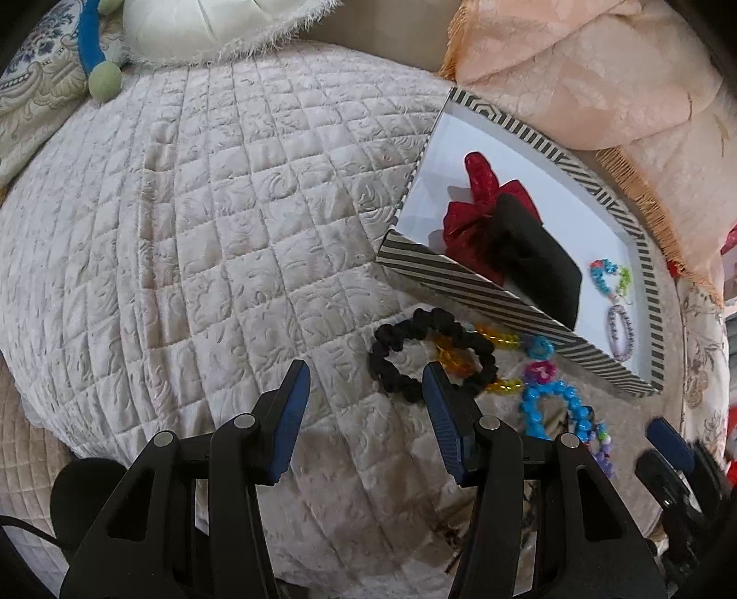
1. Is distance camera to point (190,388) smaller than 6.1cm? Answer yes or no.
No
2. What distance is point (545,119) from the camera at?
28.7cm, roughly.
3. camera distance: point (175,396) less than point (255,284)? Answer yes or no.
Yes
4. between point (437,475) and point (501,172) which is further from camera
Point (501,172) lies farther out.
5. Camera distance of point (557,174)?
Somewhere near 25.4cm.
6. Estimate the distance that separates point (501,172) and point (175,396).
My estimate is 31.8cm.
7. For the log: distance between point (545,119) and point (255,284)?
It comes to 43.6cm.
